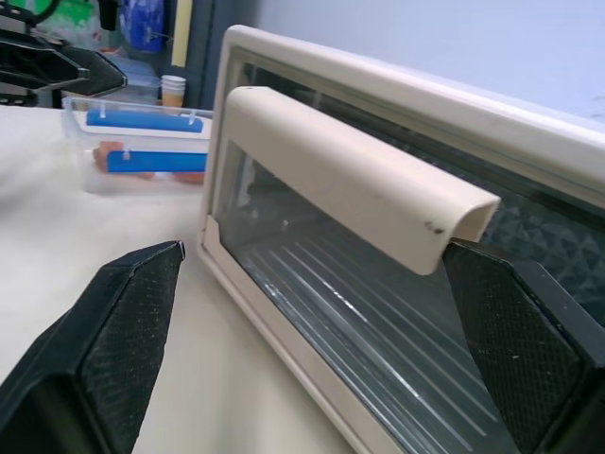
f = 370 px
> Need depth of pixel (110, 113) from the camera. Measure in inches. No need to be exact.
18 in.
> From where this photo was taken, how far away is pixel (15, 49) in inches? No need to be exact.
8 in.
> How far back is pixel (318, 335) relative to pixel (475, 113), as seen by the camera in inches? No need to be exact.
4 in.
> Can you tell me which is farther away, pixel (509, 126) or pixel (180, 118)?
Pixel (180, 118).
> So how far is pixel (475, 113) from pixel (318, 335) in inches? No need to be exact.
6 in.
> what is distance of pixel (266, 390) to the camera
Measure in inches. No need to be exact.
9 in.
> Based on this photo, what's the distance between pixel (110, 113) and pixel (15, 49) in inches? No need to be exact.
10 in.
